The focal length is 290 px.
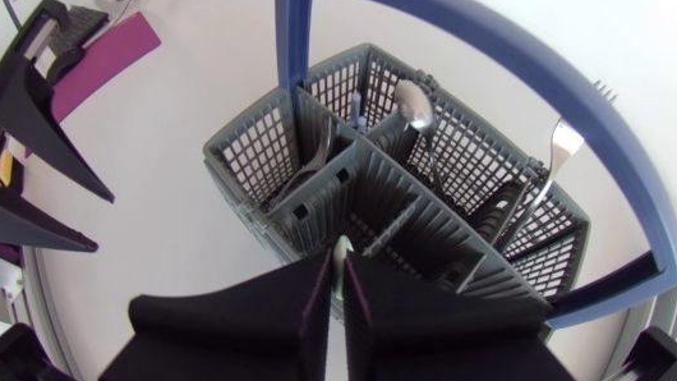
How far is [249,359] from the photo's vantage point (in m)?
0.040

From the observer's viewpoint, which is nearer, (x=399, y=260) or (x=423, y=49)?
(x=399, y=260)

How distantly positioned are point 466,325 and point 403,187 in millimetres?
129

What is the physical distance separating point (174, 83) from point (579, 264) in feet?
1.589

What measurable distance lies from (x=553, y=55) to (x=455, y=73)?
348mm

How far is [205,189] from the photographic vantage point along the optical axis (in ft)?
0.907

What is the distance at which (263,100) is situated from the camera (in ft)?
0.577

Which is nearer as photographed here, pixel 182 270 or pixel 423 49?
pixel 182 270

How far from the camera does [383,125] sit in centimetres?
18.5

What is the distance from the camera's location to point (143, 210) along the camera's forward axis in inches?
10.35

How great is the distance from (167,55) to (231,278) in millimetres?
377

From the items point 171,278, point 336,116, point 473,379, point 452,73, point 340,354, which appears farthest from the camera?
point 452,73

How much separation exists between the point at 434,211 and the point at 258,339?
5.22 inches

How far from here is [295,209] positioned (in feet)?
0.539

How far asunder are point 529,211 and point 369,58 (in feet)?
0.543

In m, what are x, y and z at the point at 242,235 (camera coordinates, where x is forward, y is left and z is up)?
(0.257, 0.089, -0.042)

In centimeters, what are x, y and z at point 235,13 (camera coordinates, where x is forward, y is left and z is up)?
(43.2, 18.8, 31.9)

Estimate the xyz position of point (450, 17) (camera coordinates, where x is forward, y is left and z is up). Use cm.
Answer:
(6.9, -3.2, 5.0)

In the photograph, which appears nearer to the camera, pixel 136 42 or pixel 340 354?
pixel 340 354

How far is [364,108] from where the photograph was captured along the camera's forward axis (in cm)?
23.8

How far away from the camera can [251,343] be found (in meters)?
0.040

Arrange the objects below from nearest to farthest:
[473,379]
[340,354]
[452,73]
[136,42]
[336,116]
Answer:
[473,379]
[336,116]
[340,354]
[452,73]
[136,42]

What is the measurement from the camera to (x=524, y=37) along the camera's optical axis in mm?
63
